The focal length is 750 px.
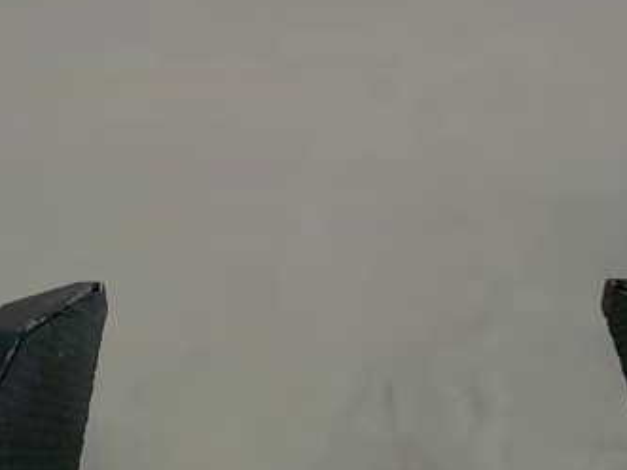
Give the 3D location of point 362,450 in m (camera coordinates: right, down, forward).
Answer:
(0.011, 0.050, 0.175)

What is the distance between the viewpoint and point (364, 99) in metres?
0.309

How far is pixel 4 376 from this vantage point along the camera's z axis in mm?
68

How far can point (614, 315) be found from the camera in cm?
10.2

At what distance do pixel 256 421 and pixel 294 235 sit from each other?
2.81 inches

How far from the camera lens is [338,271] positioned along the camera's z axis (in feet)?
0.730

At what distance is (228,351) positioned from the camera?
0.197 metres

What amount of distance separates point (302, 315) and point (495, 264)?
61mm

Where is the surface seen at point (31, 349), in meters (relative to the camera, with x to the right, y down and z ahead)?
(-0.029, 0.012, 0.075)

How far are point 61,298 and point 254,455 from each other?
0.097m

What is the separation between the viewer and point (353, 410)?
184 mm

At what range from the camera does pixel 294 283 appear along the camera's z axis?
8.60 inches

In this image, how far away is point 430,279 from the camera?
222mm

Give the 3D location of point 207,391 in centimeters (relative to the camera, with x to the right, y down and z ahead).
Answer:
(-2.7, 3.9, 18.6)

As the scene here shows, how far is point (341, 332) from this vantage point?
0.672 ft
